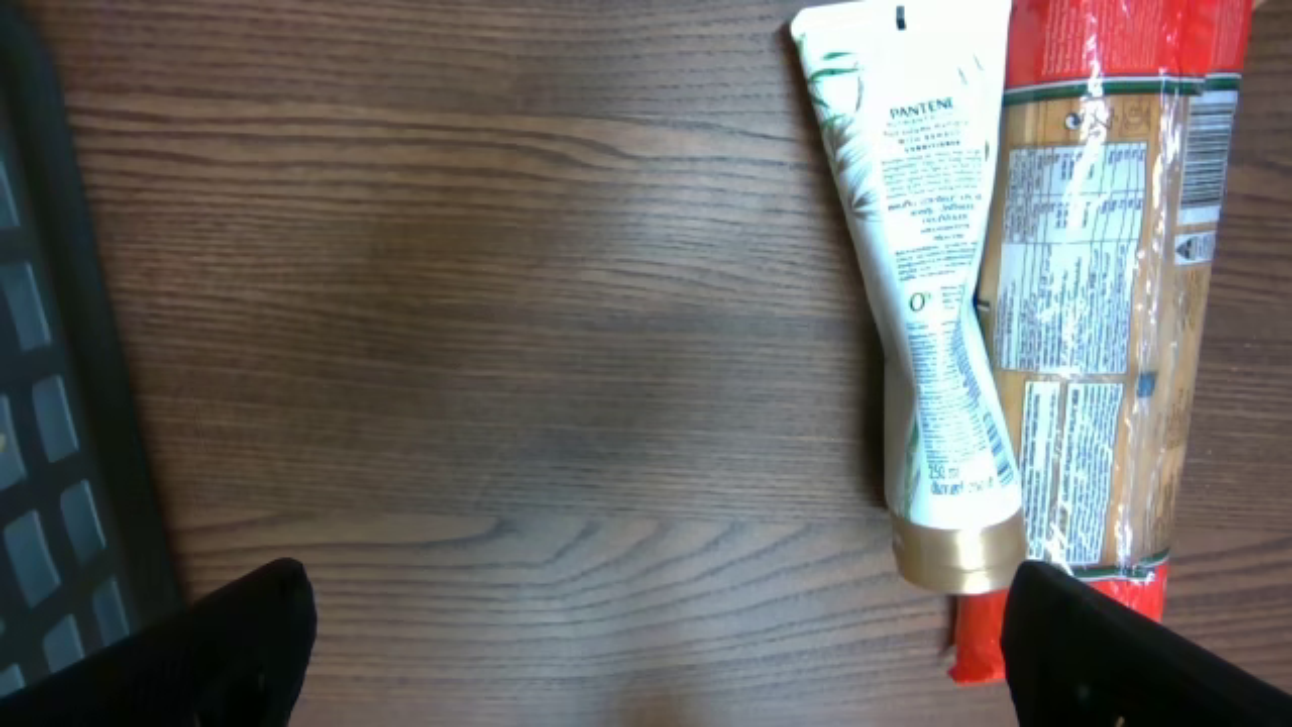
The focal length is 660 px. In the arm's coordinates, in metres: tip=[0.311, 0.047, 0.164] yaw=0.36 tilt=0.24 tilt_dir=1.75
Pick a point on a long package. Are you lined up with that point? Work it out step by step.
Long package: pixel (1123, 69)
Spot straight below the gripper: (628, 356)
Error right in the picture ≈ 0.165 m
Error up in the picture ≈ 0.104 m
Picture right, in the arm's axes = (cos(yaw), sin(yaw)) = (cos(0.36), sin(0.36)) = (0.936, 0.352)
Picture up, in the arm's axes = (-sin(yaw), cos(yaw)) = (-0.352, 0.936)
Move = error right × picture right + error up × picture up = 0.165 × (0.936, 0.352) + 0.104 × (-0.352, 0.936) = (0.118, 0.155) m
New position = tip + move = (0.311, 0.047) + (0.118, 0.155) = (0.429, 0.202) m
Length of the move = √(0.118² + 0.155²) = 0.195 m
Lined up (within 0.02 m)? 0.195 ≥ 0.02, so no
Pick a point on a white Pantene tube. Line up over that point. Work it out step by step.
White Pantene tube: pixel (903, 59)
Spot straight below the gripper: (628, 356)
Error right in the picture ≈ 0.093 m
Error up in the picture ≈ 0.107 m
Picture right, in the arm's axes = (cos(yaw), sin(yaw)) = (cos(0.36), sin(0.36)) = (0.936, 0.352)
Picture up, in the arm's axes = (-sin(yaw), cos(yaw)) = (-0.352, 0.936)
Move = error right × picture right + error up × picture up = 0.093 × (0.936, 0.352) + 0.107 × (-0.352, 0.936) = (0.049, 0.133) m
New position = tip + move = (0.311, 0.047) + (0.049, 0.133) = (0.360, 0.180) m
Length of the move = √(0.049² + 0.133²) = 0.142 m
Lined up already (within 0.02 m)? 0.142 ≥ 0.02, so no
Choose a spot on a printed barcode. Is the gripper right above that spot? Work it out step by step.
Printed barcode: pixel (1214, 108)
Spot straight below the gripper: (628, 356)
Error right in the picture ≈ 0.198 m
Error up in the picture ≈ 0.092 m
Picture right, in the arm's axes = (cos(yaw), sin(yaw)) = (cos(0.36), sin(0.36)) = (0.936, 0.352)
Picture up, in the arm's axes = (-sin(yaw), cos(yaw)) = (-0.352, 0.936)
Move = error right × picture right + error up × picture up = 0.198 × (0.936, 0.352) + 0.092 × (-0.352, 0.936) = (0.153, 0.156) m
New position = tip + move = (0.311, 0.047) + (0.153, 0.156) = (0.464, 0.203) m
Length of the move = √(0.153² + 0.156²) = 0.219 m
Lined up (within 0.02 m)? 0.219 ≥ 0.02, so no
